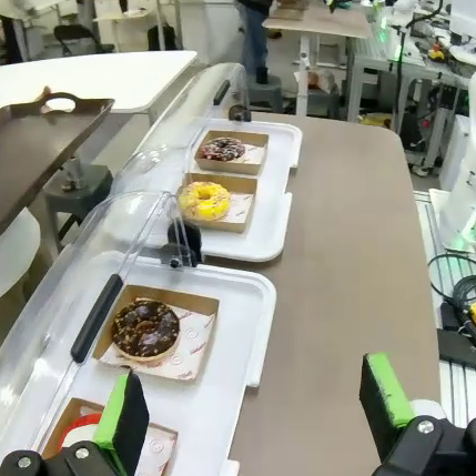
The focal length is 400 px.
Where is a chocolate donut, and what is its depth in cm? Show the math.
Location: (145, 328)
Edges: (112, 328), (179, 328)
Apparent size = 179 − 112 = 67 px
Real size ≈ 8.9 cm
Depth = focal length × real size ÷ apparent size = 400 × 8.9 ÷ 67 = 53.1 cm
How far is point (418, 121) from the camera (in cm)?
227.0
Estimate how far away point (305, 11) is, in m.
2.040
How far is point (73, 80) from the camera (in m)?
1.312
